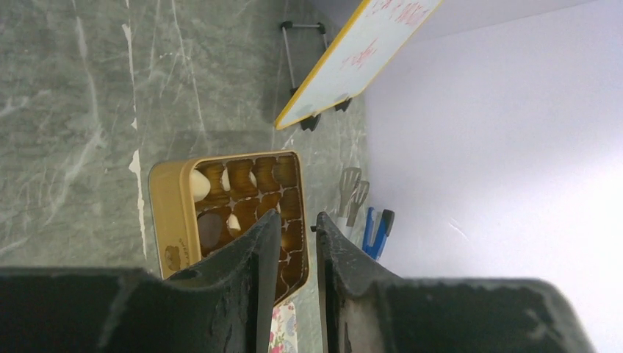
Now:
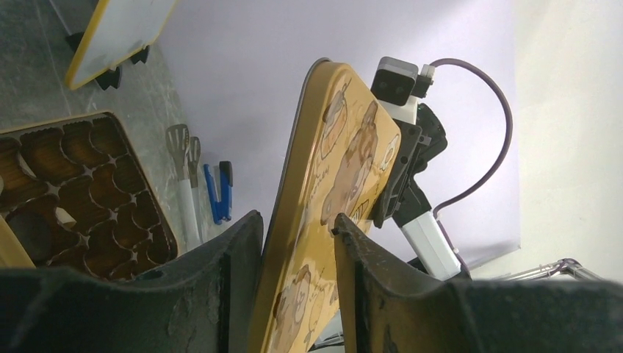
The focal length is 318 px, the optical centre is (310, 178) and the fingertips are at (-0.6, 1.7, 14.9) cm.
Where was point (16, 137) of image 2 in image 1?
[224, 162]
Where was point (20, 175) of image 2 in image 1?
[219, 187]
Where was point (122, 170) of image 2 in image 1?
[287, 199]
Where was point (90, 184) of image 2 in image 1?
[258, 205]
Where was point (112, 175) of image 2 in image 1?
[277, 201]
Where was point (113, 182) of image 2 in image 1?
[278, 207]
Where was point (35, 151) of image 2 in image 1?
[236, 171]
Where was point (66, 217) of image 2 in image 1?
[235, 224]
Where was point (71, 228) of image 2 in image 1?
[234, 233]
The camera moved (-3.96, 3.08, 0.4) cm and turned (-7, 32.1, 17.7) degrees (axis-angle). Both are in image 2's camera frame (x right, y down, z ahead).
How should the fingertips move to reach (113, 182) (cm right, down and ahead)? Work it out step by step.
Match in image 1: (278, 207)
Lens distortion: small
With the camera's turn undone = (278, 207) rotated by (7, -32.1, -17.7) degrees = (75, 213)
Disparity in x = 75 - 113 = -38 px
Pixels from centre = 75 - 310 = -235 px
Depth = (focal length * move right - pixels from centre * move ahead) / disparity = (318 * (-3.96) - (-235) * 0.4) / (-38) = (-1259.28 - (-94)) / (-38) = -1165.28 / (-38) = 30.7 cm
Right of the camera ~ -19.2 cm
Down from the camera ~ 0.4 cm
From the fingertips = (right, down, depth) - fingertips = (-19.2, 0.4, 30.7) - (-0.6, 1.7, 14.9) = (-18.6, -1.3, 15.8) cm
Between the fingers? no
